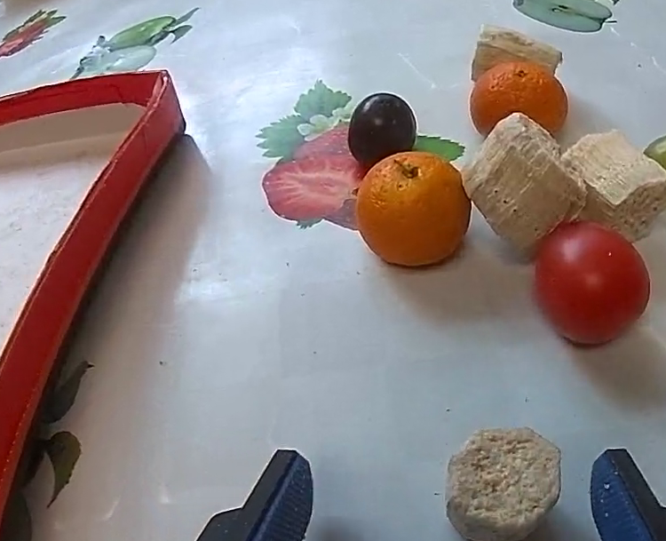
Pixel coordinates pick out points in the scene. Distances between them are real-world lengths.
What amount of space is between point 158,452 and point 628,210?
0.155m

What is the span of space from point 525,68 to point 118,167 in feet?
0.482

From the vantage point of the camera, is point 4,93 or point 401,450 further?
point 4,93

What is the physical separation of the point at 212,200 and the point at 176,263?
0.099ft

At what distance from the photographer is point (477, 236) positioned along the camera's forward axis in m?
0.172

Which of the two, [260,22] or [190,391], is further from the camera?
[260,22]

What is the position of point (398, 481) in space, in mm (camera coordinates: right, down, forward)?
(15, 52, 128)

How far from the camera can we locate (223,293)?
0.569 feet

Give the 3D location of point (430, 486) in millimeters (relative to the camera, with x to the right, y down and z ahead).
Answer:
(23, 53, 126)

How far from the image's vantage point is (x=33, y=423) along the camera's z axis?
15.1 cm

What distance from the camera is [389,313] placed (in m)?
0.159

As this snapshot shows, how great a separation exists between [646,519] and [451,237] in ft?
0.324

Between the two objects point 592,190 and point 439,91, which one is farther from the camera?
point 439,91

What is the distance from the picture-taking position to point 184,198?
0.675 feet

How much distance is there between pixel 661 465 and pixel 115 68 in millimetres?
328

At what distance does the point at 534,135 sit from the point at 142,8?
0.328 metres

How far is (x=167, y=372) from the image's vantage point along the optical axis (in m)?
0.158

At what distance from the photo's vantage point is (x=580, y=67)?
0.232 metres

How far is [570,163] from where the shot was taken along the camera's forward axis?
0.158 m

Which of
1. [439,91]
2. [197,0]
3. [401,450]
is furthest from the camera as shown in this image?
[197,0]

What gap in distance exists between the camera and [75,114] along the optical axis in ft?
0.780

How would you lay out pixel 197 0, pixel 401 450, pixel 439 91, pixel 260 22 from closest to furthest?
pixel 401 450
pixel 439 91
pixel 260 22
pixel 197 0

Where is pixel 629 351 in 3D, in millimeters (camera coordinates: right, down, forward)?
(84, 22, 138)
